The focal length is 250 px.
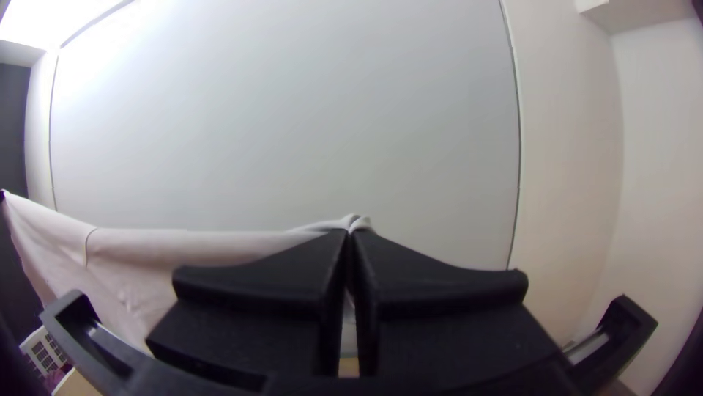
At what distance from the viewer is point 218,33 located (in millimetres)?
537

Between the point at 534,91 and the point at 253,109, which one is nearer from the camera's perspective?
the point at 253,109

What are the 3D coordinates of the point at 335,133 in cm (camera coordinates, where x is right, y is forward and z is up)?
(-4.1, 60.0, 8.2)

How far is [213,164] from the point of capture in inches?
22.54

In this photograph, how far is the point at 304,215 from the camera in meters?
0.613

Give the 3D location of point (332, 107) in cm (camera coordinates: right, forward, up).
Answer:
(-4.8, 59.3, 14.6)

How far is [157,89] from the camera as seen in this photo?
1.733 feet

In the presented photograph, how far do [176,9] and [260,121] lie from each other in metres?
0.481

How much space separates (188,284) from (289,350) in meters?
0.022

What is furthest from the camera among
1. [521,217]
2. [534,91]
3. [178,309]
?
[521,217]

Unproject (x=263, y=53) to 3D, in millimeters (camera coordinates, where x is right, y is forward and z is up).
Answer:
(-222, 559, 287)

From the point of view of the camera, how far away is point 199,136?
0.561 meters

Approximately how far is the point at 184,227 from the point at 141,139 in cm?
28.8

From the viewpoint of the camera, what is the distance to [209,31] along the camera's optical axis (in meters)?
0.532

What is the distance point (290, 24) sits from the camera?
0.558 metres

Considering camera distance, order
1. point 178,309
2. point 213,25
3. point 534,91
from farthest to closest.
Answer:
point 534,91 → point 213,25 → point 178,309

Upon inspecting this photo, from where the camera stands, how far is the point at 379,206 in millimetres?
633

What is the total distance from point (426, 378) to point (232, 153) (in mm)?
635

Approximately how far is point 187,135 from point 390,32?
1.965 ft

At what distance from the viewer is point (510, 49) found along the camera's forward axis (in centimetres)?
62.8

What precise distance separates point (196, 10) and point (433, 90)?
716 millimetres

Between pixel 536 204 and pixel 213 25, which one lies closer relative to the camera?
pixel 213 25

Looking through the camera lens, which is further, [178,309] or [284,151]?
[284,151]
